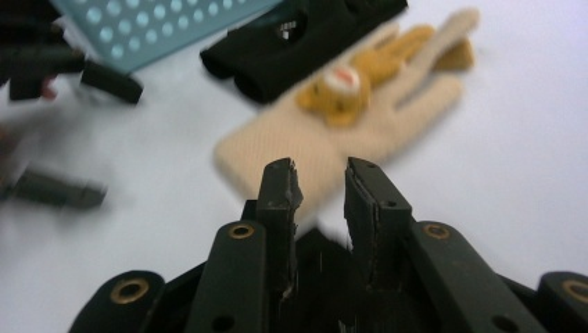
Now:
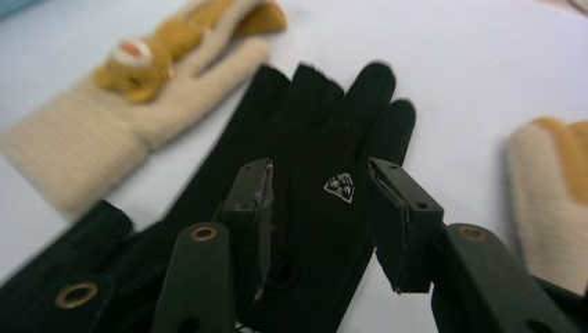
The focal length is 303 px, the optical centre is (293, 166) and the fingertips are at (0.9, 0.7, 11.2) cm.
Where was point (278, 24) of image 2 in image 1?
[468, 63]
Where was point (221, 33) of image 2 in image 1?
[420, 68]
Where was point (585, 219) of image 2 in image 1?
out of view
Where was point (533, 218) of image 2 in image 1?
out of view
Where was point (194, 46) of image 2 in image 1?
[390, 78]
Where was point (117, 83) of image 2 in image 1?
[319, 106]
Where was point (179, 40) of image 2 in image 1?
[378, 71]
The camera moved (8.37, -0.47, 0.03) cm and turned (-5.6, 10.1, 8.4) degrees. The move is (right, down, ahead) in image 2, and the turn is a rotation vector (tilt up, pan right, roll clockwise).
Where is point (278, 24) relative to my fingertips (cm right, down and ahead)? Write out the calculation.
In image 1: (468, 63)
Lens distortion: small
With the camera's turn undone = (468, 63) rotated by (5.6, -10.1, -8.4) degrees = (391, 18)
Shift in x = 391 − 278 = 113 px
Pixels from centre = 391 − 293 = 98 px
Depth = (focal length × move right − pixels from centre × move ahead) / shift = (303 × 8.37 − 98 × 0.03) / 113 = (2536.11 − 2.94) / 113 = 2533.17 / 113 = 22.4 cm
Right of the camera = (x − centre x) × depth / focal length = (278 − 293) × 22.4 / 303 = -1.1 cm
Down from the camera = (y − centre y) × depth / focal length = (24 − 166) × 22.4 / 303 = -10.5 cm
From the fingertips = (right, down, depth) − fingertips = (-1.1, -10.5, 22.4) − (0.9, 0.7, 11.2) = (-2.0, -11.2, 11.2) cm
Would the fingertips close on that exact spot? no
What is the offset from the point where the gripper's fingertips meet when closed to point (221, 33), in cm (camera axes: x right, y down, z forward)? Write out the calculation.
In image 1: (420, 68)
Lens distortion: small
With the camera's turn undone = (420, 68) rotated by (5.6, -10.1, -8.4) degrees = (347, 27)
Shift in x = 347 − 221 = 126 px
Pixels from centre = 347 − 293 = 54 px
Depth = (focal length × move right − pixels from centre × move ahead) / shift = (303 × 8.37 − 54 × 0.03) / 126 = (2536.11 − 1.62) / 126 = 2534.49 / 126 = 20.1 cm
Right of the camera = (x − centre x) × depth / focal length = (221 − 293) × 20.1 / 303 = -4.8 cm
Down from the camera = (y − centre y) × depth / focal length = (33 − 166) × 20.1 / 303 = -8.8 cm
From the fingertips = (right, down, depth) − fingertips = (-4.8, -8.8, 20.1) − (0.9, 0.7, 11.2) = (-5.7, -9.5, 8.9) cm
Would the fingertips close on that exact spot? no
